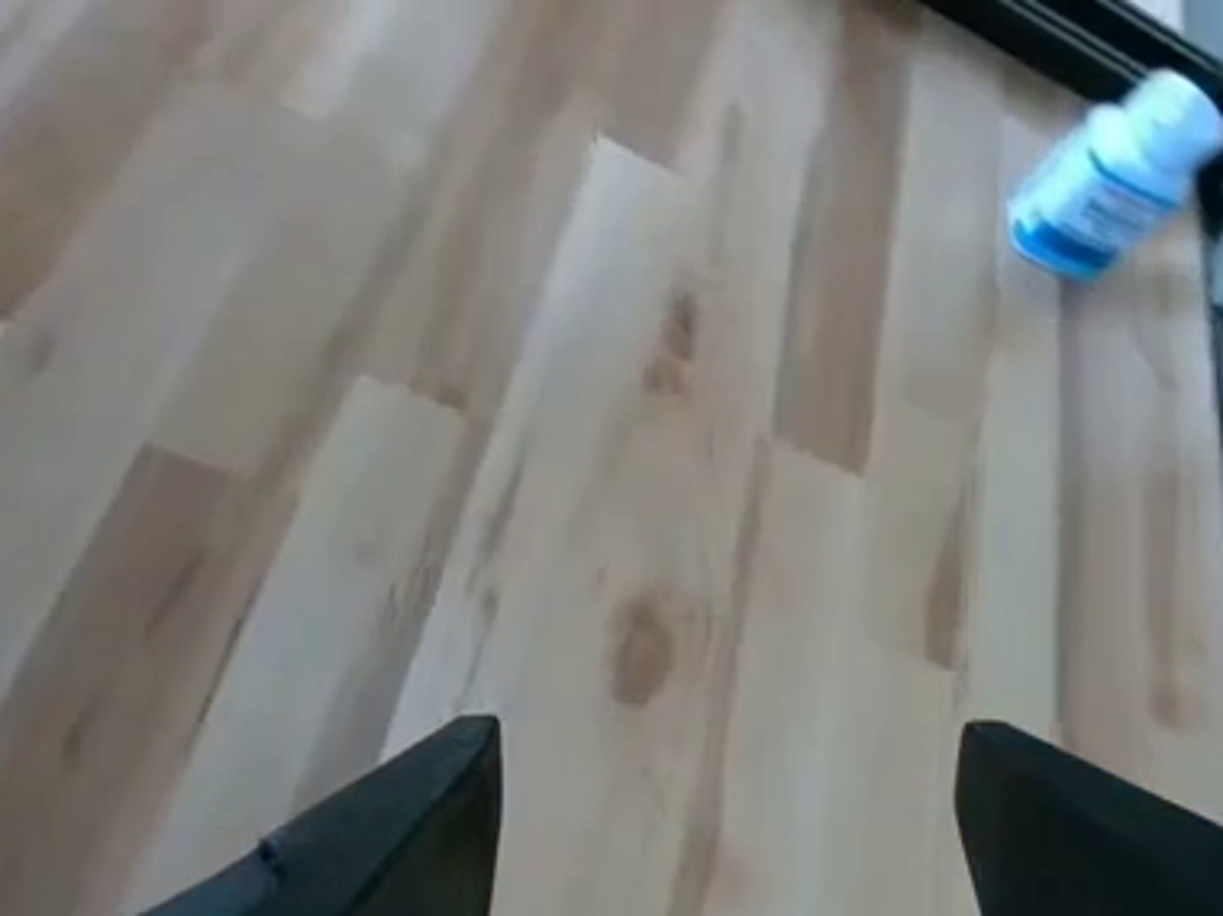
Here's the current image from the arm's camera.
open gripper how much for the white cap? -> 4 centimetres
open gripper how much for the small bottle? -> 5 centimetres
